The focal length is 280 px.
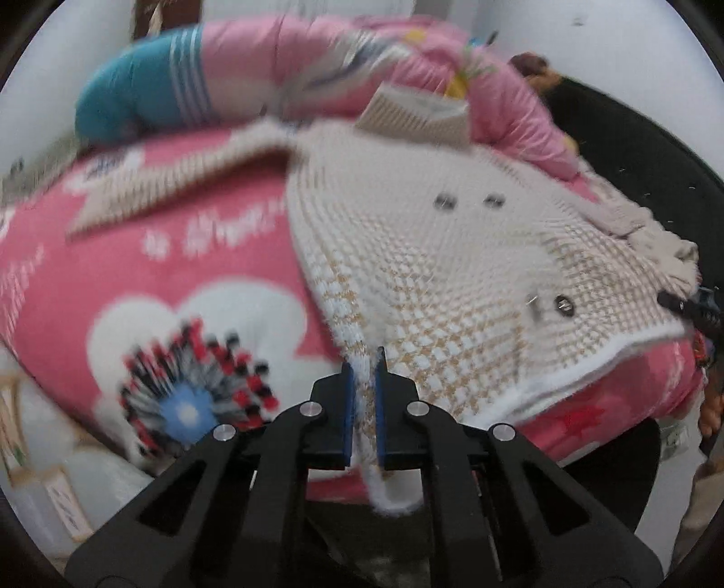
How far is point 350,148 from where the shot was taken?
422 millimetres

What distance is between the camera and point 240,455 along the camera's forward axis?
6.3 centimetres

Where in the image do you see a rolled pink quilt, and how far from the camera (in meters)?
(281, 63), 0.439 meters

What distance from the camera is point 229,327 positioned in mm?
183

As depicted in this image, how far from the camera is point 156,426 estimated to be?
0.137 metres

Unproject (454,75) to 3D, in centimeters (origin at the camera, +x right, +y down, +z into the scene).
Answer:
(22.9, -54.8, 52.2)

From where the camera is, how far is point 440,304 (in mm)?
190

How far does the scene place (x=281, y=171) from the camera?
0.336 meters

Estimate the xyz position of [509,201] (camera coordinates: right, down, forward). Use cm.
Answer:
(21.4, -13.5, 35.8)

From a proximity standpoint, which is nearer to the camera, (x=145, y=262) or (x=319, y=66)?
(x=145, y=262)

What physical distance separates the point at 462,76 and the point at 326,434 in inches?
30.96

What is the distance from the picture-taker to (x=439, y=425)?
7.2 centimetres

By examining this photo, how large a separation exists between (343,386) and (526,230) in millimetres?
315

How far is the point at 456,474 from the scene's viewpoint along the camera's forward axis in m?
0.054

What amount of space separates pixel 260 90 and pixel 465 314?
62.9 cm

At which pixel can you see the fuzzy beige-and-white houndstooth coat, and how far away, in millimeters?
(420, 271), 217 millimeters

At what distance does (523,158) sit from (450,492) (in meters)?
0.852

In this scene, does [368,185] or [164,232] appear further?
[368,185]

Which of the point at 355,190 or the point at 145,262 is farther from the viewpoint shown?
the point at 355,190
